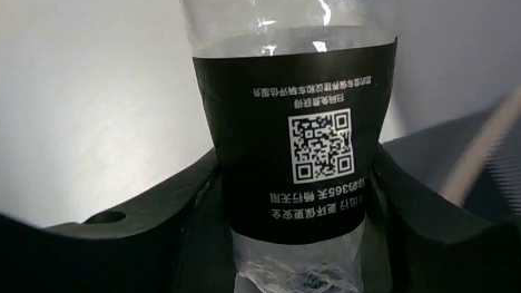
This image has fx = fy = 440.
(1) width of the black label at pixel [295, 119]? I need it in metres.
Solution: 0.040
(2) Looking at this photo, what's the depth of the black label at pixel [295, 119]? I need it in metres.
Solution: 0.097
